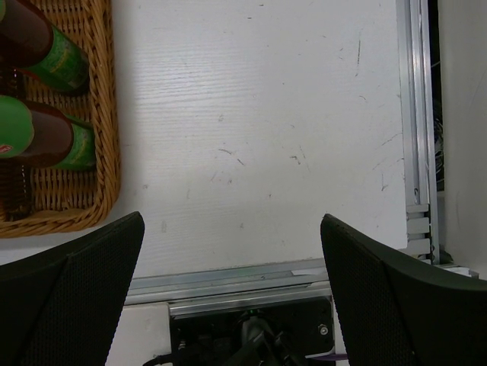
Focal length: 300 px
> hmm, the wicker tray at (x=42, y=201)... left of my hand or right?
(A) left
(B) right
A
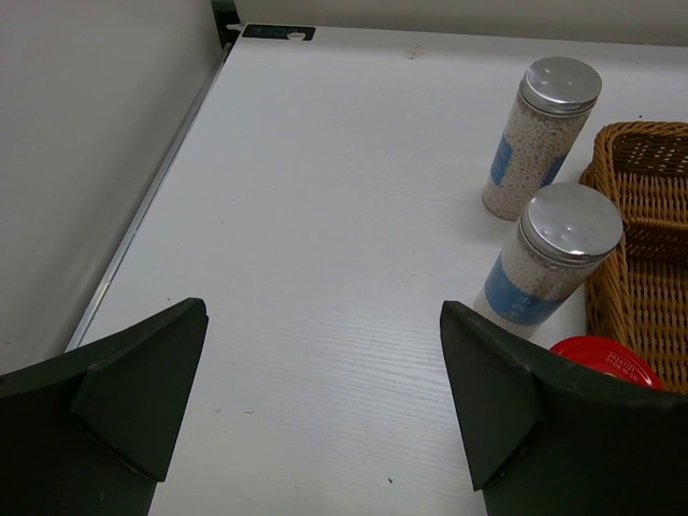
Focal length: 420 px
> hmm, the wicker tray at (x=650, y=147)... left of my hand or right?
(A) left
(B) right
B
